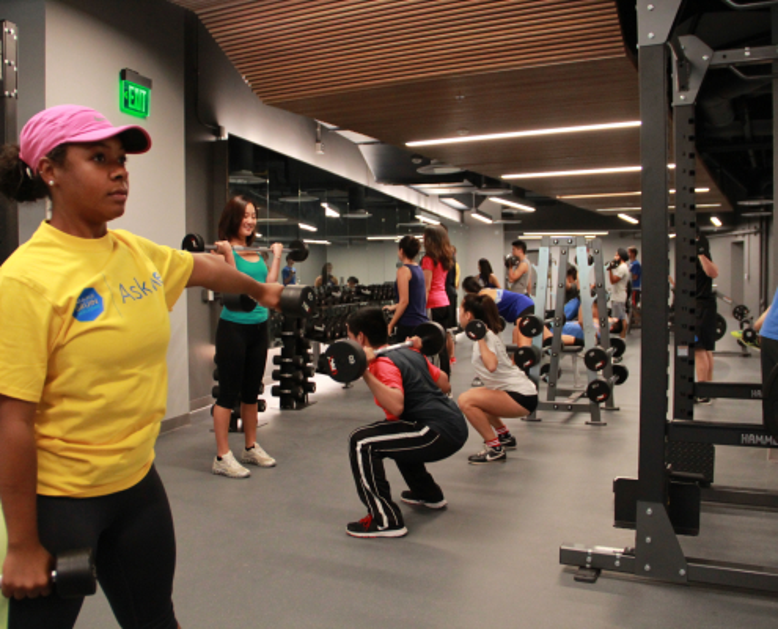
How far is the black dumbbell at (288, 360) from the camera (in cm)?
495.3
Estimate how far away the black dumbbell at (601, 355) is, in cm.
439.5
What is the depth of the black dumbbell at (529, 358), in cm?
451.2
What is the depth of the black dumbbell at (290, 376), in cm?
503.1
